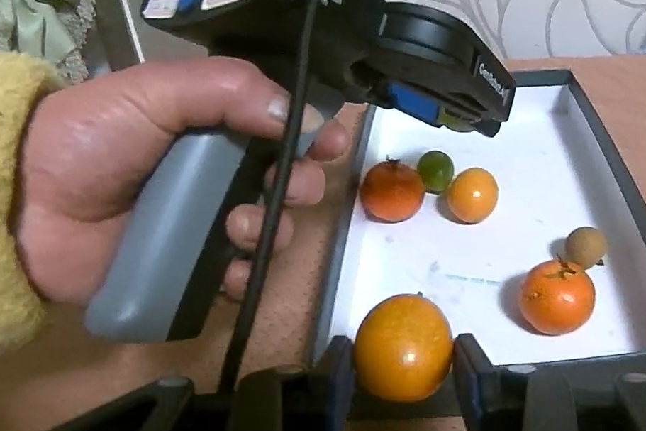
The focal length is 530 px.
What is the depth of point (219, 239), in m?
0.171
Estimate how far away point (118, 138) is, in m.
0.144
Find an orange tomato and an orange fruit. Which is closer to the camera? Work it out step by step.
Orange tomato: pixel (405, 344), depth ≈ 13.2 cm
Orange fruit: pixel (471, 194), depth ≈ 32.6 cm
Depths: 13.2 < 32.6
Answer: orange tomato
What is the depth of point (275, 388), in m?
0.087
